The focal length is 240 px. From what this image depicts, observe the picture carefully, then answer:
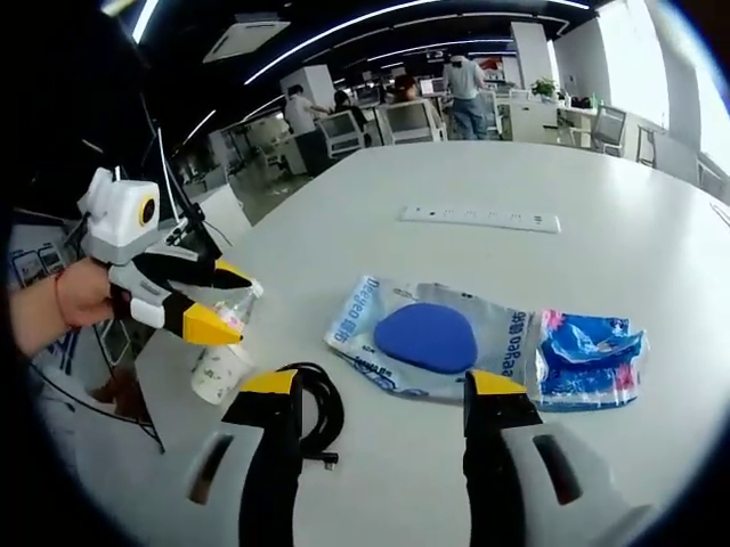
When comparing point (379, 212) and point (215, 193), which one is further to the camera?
point (215, 193)

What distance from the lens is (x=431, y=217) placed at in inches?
16.99

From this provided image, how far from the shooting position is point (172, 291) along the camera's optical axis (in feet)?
0.490

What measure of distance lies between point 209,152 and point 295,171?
219.2 centimetres

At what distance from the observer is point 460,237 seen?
36.6cm

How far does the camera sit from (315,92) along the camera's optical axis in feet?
11.611

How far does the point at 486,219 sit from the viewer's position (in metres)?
0.385

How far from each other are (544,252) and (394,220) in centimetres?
27.7

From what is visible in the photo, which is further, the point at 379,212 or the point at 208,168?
the point at 208,168

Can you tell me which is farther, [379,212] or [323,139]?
[323,139]

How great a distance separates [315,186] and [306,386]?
0.687m

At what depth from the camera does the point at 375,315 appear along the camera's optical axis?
282 mm

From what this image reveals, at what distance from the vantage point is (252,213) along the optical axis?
3.056 metres

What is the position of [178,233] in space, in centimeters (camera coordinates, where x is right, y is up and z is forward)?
(-46.0, 7.6, 41.2)

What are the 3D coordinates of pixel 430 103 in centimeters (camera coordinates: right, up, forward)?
(46.9, 143.2, 172.9)

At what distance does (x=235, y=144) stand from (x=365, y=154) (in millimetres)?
4824

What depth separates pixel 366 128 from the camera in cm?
275.0
